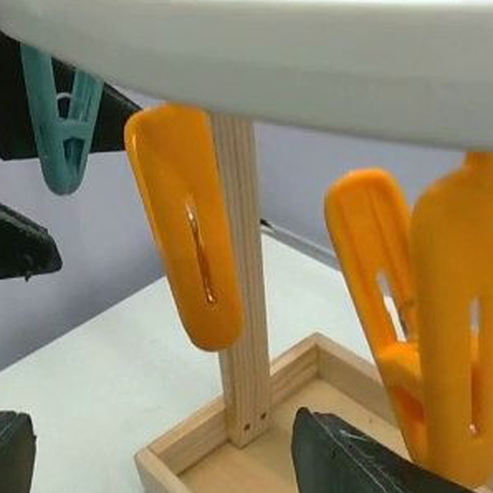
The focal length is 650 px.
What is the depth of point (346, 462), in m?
0.11
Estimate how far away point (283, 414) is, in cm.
66.0
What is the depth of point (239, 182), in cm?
47.9
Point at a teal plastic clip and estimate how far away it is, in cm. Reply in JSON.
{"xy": [62, 114], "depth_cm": 25.3}
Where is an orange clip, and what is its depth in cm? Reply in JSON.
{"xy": [167, 138], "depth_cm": 15.4}
